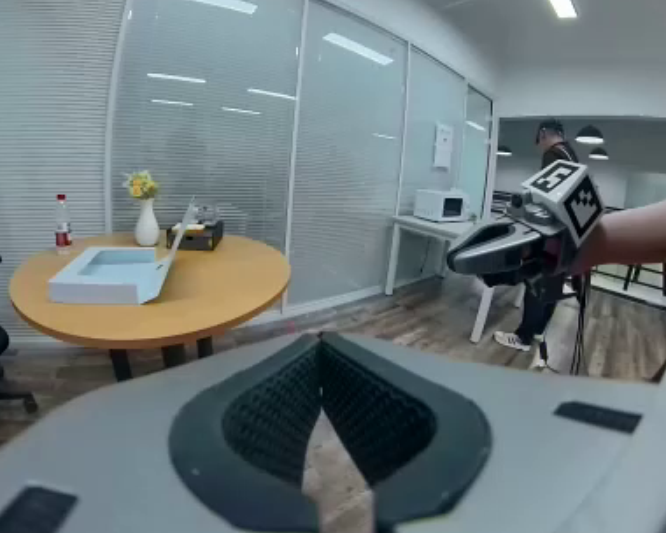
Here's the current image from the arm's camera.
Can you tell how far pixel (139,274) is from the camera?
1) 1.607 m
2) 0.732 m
2) 0.732 m
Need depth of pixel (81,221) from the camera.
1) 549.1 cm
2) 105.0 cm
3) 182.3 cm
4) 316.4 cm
2) 105.0 cm
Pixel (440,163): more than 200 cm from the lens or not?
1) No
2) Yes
2) Yes
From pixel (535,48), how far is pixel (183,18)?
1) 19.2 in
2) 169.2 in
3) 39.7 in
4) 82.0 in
2) 169.2 in
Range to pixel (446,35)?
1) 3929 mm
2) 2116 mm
2) 2116 mm
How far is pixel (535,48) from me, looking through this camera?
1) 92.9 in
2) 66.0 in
1) 92.9 in
